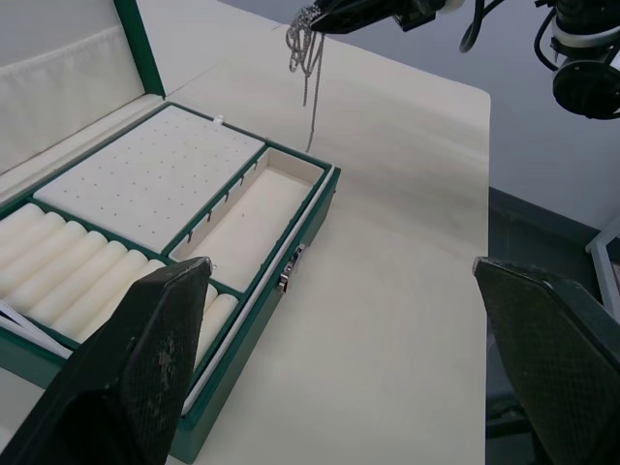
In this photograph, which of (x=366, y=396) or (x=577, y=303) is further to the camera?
(x=366, y=396)

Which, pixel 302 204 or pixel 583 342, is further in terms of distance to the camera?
pixel 302 204

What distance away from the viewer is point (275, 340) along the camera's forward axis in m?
0.261

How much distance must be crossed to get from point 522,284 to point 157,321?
7.2 cm

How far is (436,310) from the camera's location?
30.5cm

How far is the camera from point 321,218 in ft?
1.055

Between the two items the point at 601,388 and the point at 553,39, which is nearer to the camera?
the point at 601,388

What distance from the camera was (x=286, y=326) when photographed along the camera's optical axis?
271mm

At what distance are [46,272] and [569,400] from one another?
0.226m

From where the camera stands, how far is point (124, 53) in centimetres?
31.0

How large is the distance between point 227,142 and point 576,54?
0.319 meters

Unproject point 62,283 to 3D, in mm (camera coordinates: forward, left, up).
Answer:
(197, 129, -28)

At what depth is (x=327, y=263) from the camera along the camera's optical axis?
0.320 m

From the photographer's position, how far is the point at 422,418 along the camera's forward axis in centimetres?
24.3

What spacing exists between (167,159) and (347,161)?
0.210 m

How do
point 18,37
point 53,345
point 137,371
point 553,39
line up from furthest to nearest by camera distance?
1. point 553,39
2. point 18,37
3. point 53,345
4. point 137,371

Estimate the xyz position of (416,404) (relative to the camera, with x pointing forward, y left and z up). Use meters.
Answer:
(0.248, -0.069, -0.114)

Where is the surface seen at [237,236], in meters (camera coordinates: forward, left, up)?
(0.258, 0.049, -0.004)

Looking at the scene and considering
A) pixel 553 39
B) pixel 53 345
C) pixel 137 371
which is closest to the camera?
pixel 137 371

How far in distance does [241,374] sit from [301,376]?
0.126 feet

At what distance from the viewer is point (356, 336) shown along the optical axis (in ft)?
0.903

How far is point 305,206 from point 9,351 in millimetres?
184

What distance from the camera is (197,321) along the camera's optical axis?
9.2 centimetres
